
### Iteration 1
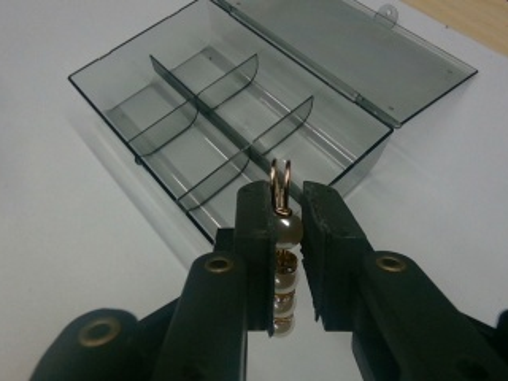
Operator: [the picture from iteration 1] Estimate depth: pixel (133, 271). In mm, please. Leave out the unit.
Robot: 215

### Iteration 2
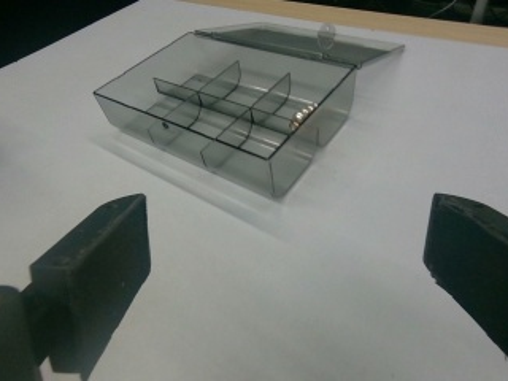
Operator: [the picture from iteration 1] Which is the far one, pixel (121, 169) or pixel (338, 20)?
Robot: pixel (338, 20)
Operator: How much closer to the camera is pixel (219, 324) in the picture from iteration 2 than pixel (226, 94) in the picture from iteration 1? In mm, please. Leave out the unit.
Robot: 86
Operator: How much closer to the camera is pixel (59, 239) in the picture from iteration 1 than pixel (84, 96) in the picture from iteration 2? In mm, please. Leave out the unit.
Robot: 152
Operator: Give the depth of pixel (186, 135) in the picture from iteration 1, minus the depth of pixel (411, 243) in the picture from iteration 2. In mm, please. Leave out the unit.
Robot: 55
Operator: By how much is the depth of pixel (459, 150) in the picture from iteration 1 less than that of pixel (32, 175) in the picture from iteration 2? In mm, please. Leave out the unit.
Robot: 59
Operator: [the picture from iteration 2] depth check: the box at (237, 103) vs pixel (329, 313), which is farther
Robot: box at (237, 103)
